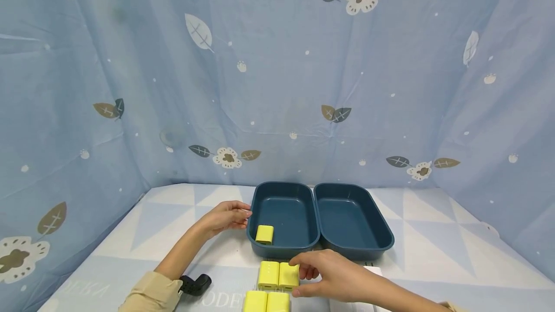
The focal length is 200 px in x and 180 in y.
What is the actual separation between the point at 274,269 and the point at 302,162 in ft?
1.122

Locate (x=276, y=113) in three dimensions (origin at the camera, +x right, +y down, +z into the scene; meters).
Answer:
(-0.007, -0.127, 0.550)

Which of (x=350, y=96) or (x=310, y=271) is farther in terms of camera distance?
(x=350, y=96)

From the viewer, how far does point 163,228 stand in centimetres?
51.8

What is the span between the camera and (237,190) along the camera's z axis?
0.682m

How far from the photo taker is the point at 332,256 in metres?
0.332

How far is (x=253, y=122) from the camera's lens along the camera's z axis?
56.5 centimetres

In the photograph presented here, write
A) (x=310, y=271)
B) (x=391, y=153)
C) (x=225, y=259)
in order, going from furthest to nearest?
1. (x=391, y=153)
2. (x=225, y=259)
3. (x=310, y=271)

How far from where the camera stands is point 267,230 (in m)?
0.501

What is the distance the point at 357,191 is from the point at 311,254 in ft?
1.111

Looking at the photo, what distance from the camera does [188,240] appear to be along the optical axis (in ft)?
1.231

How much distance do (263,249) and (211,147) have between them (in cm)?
35.9

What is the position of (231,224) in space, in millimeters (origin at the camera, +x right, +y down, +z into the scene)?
(-113, 180, 486)

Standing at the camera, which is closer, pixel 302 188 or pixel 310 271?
pixel 310 271

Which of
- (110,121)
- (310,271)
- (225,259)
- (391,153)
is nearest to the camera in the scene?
(310,271)

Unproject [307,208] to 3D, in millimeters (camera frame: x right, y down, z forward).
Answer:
(80, 167, 593)

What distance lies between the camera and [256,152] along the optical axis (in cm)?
63.1

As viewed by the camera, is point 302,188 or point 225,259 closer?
point 225,259

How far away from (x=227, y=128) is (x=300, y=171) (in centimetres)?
27.5

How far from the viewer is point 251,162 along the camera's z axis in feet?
2.167

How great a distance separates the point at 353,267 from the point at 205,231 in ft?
0.897

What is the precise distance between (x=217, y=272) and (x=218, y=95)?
461 millimetres

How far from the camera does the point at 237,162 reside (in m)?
0.660
